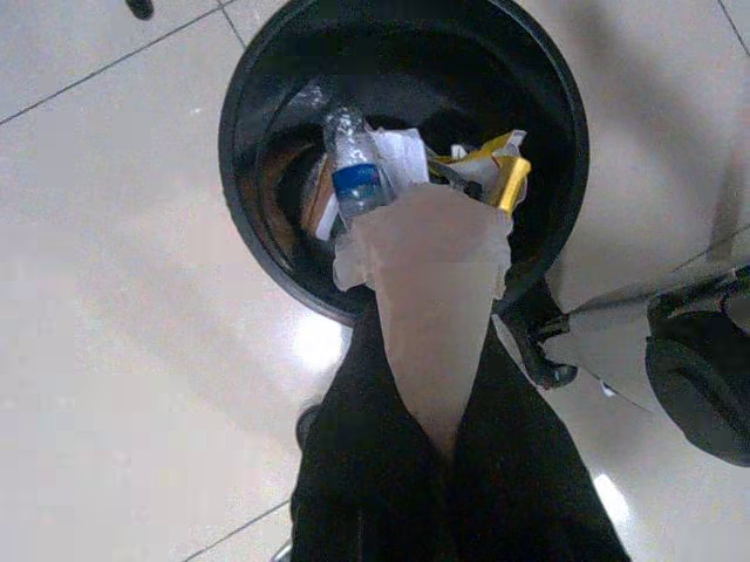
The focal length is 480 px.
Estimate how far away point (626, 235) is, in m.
0.58
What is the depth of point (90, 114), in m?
0.56
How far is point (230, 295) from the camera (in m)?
0.57
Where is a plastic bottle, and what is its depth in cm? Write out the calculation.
Location: (360, 186)
Edge pixels: (335, 169), (379, 155)
Span in the image = sqrt((379 - 335)^2 + (169 - 155)^2) = 46 px
True span ≈ 4.6 cm
Depth = focal length * true span / span in the image = 480 * 4.6 / 46 = 48.0 cm
